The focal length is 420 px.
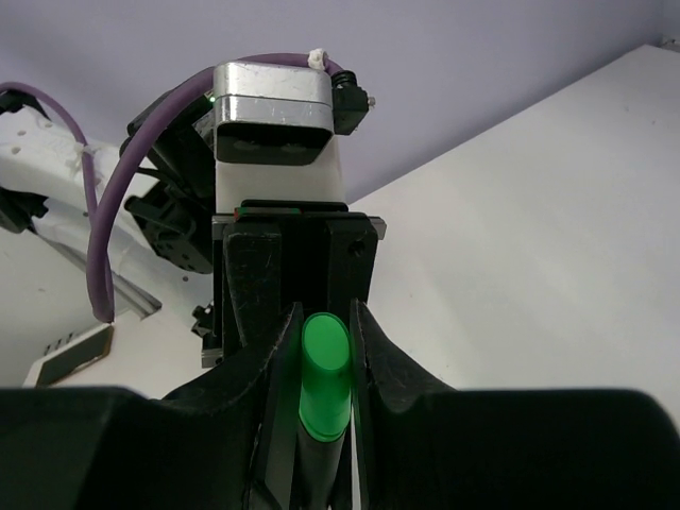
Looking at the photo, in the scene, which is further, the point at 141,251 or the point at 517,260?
the point at 517,260

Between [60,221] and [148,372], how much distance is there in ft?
1.072

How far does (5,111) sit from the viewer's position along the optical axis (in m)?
0.364

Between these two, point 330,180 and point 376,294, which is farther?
point 376,294

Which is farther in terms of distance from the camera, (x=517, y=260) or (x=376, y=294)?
(x=376, y=294)

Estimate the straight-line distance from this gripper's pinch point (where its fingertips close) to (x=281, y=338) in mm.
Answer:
45

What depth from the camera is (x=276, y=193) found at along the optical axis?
0.614 feet

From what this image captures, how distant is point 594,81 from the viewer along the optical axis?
26.32 inches

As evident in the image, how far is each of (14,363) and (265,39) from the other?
0.804 meters

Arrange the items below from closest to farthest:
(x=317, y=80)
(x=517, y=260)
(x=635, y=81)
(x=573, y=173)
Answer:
(x=317, y=80) → (x=517, y=260) → (x=573, y=173) → (x=635, y=81)

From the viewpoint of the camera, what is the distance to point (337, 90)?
0.154 meters

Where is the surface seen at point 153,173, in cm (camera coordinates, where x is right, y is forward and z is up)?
(-13.8, 30.5, 6.2)

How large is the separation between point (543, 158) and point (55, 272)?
837 mm

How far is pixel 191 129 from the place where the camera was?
0.721 ft

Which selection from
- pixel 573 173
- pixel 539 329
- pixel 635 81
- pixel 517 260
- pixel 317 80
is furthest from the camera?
pixel 635 81

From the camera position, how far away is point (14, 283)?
0.743m

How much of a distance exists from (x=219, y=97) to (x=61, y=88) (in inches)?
22.53

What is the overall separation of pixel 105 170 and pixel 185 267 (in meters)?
0.099

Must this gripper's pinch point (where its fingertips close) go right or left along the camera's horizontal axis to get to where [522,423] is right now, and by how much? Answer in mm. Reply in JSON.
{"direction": "right", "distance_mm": 19}

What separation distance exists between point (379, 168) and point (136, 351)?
0.532 metres

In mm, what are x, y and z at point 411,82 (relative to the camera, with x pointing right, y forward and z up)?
(113, 677, 284)

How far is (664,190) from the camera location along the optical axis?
477mm

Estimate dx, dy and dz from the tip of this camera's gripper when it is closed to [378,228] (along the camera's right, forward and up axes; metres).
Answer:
(0.023, 0.051, 0.033)

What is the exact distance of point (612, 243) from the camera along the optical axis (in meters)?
0.462

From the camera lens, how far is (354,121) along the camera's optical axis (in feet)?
0.541

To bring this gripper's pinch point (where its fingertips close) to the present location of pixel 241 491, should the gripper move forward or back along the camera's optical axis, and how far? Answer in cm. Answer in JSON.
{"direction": "back", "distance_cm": 10.4}

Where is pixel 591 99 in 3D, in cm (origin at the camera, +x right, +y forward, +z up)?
(38.6, 64.3, 24.6)
